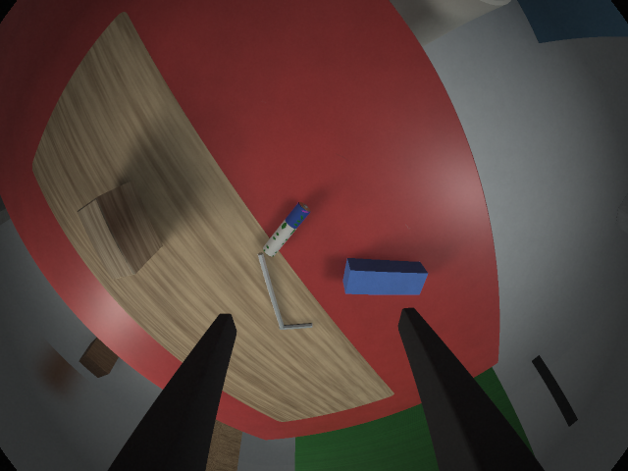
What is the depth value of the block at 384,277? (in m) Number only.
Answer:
0.170
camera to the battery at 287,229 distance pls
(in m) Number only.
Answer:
0.158
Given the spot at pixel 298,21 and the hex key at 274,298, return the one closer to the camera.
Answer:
spot at pixel 298,21
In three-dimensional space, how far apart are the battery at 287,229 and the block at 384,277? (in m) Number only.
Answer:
0.080
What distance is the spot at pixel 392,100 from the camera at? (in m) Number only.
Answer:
0.130
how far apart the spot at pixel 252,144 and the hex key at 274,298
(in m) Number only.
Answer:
0.124
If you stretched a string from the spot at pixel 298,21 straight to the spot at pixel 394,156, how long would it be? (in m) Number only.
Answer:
0.112
